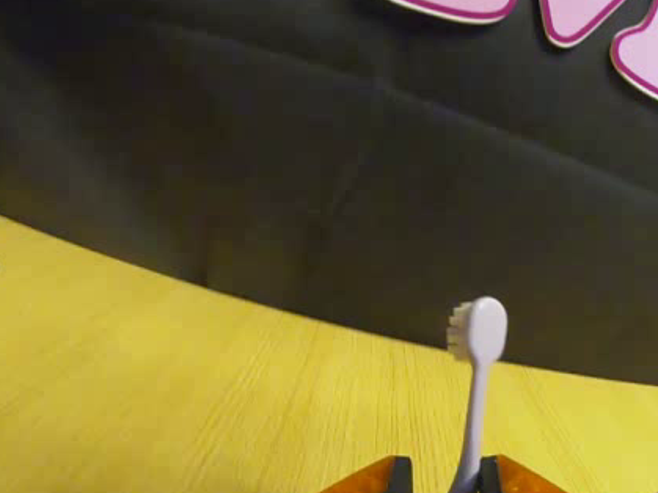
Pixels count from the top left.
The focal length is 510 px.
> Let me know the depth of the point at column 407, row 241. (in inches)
Roughly 16.6 inches.
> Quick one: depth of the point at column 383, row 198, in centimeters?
Roughly 40.9 centimeters.
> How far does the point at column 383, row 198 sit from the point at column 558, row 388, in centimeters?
Roughly 26.3 centimeters.
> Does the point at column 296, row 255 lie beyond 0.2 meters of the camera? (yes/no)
Yes.
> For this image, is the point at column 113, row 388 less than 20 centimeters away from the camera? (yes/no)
No.
